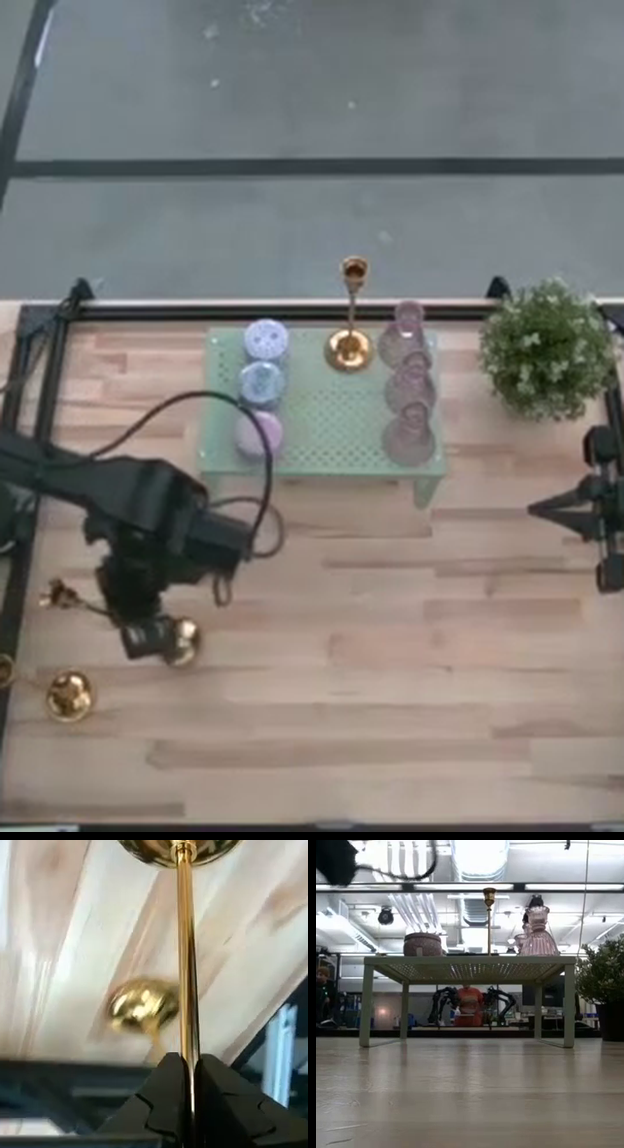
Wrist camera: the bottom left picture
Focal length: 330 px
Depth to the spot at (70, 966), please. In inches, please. 11.0 in
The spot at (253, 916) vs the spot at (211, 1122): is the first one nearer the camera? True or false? false
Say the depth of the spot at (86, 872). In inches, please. 9.4 in
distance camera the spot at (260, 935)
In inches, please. 12.8 in
